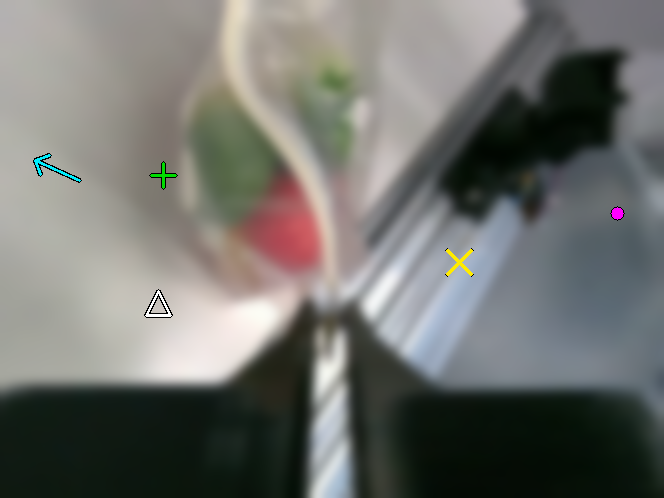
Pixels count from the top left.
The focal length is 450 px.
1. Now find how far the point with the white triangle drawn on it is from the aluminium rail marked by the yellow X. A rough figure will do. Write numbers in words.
Thirty centimetres.
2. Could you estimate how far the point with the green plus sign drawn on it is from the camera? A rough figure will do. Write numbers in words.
Thirty-three centimetres.
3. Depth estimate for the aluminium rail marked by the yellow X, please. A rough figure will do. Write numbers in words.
Forty-seven centimetres.
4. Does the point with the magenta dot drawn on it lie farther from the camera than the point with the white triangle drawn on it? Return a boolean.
True
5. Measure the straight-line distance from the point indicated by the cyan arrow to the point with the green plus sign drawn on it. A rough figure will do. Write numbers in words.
Eight centimetres.
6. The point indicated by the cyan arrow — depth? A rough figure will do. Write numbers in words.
Twenty-nine centimetres.
